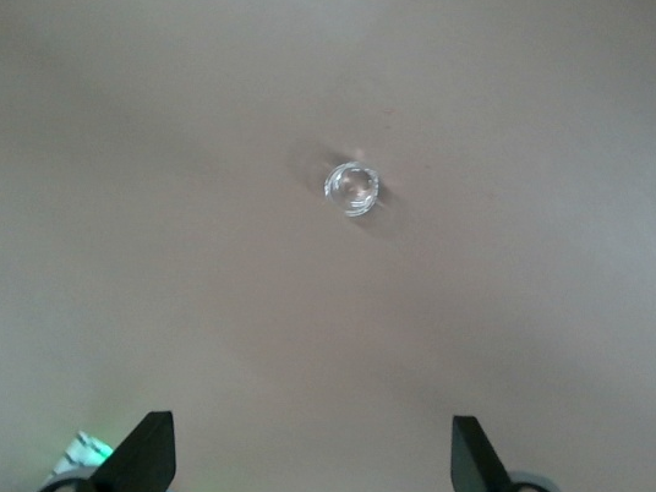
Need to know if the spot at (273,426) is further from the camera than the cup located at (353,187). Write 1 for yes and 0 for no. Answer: 1
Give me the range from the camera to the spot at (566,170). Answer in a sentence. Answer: The spot at (566,170) appears at a camera distance of 0.453 m.
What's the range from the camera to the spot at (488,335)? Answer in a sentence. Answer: The z-distance from the camera to the spot at (488,335) is 0.507 m.
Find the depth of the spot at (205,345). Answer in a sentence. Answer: The picture puts the spot at (205,345) at a depth of 0.566 m.
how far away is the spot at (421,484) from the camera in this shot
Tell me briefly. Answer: The depth of the spot at (421,484) is 0.566 m.
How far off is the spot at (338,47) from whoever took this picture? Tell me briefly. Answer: The spot at (338,47) is at a depth of 0.460 m.
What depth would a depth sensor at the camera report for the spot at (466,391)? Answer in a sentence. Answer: The distance from the camera to the spot at (466,391) comes out to 0.527 m.
